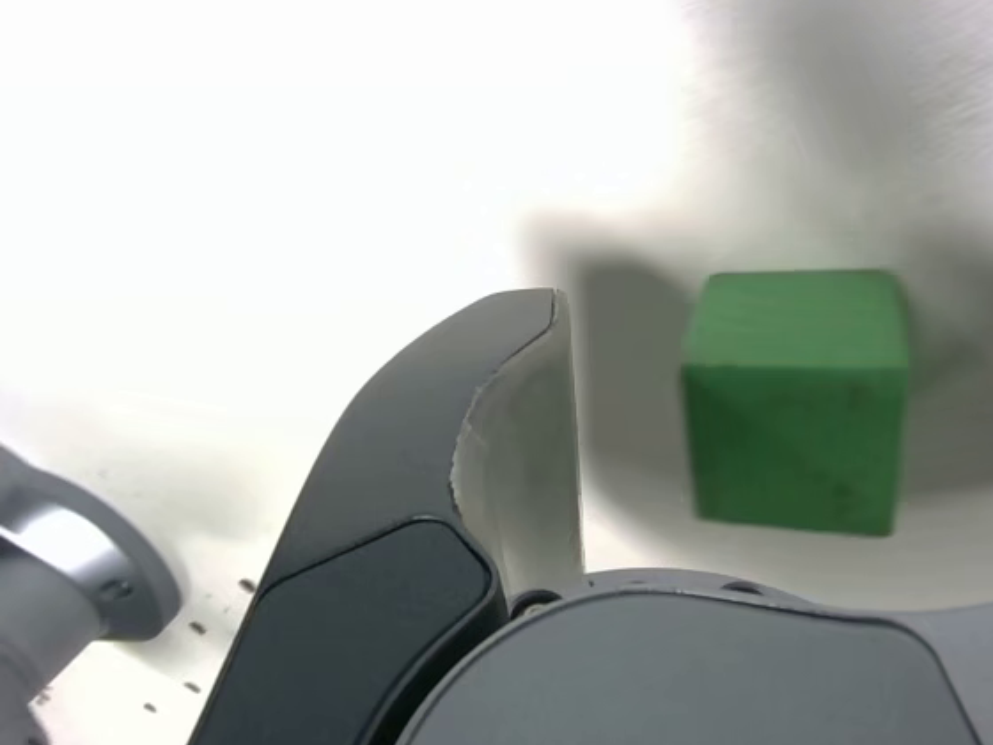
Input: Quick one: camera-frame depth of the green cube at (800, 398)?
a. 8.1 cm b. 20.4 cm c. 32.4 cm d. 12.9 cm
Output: d
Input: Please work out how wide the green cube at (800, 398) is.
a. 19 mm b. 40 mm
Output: b
